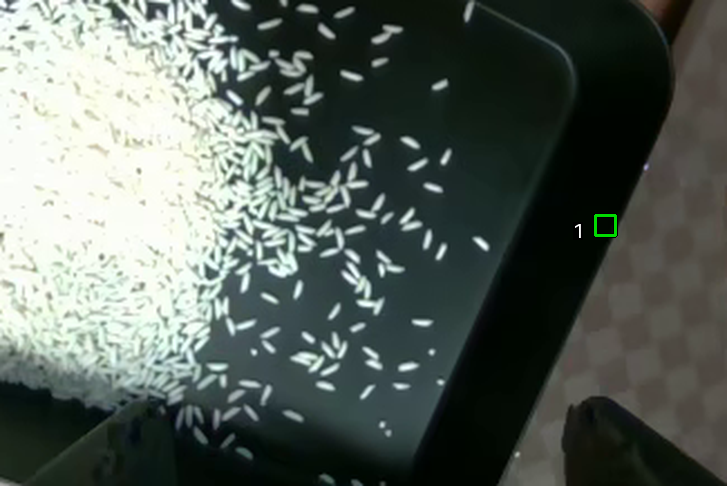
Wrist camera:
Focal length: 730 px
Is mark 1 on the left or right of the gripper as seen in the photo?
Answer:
Right
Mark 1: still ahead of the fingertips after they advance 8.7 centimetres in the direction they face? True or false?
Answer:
True
